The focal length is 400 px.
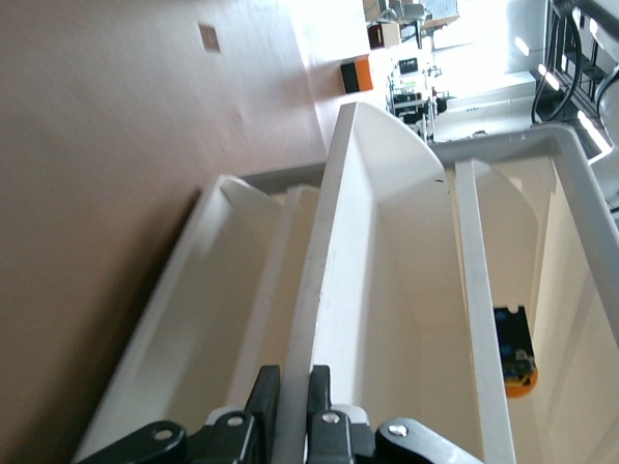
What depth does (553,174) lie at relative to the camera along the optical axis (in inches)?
10.91

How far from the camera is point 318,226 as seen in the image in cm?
20.2

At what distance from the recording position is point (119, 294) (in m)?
0.26

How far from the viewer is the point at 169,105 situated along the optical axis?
32.4 cm

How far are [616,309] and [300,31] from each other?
62.1 centimetres

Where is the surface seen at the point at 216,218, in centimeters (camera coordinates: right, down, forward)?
(-7.7, -1.1, 33.3)

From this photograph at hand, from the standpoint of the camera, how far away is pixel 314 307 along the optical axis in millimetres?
171

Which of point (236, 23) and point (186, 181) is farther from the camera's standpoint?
point (236, 23)

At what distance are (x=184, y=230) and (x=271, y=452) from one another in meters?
0.23

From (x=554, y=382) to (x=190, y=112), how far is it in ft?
1.27

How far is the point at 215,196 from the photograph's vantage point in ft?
1.10

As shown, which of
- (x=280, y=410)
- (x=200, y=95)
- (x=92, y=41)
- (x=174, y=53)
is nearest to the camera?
(x=280, y=410)

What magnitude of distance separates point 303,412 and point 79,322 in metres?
0.15

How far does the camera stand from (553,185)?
28.0cm

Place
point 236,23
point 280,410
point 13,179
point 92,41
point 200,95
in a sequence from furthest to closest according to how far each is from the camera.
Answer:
1. point 236,23
2. point 200,95
3. point 92,41
4. point 13,179
5. point 280,410

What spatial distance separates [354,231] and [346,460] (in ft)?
0.55

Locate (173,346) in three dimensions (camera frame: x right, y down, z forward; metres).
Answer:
(-0.091, 0.077, 0.269)

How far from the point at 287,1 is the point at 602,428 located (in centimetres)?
64.7

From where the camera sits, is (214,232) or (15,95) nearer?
(15,95)

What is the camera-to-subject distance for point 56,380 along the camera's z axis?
21.2 cm

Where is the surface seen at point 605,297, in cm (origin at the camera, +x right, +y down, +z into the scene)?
(15.2, 3.4, 20.1)

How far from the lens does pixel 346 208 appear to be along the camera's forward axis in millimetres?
243
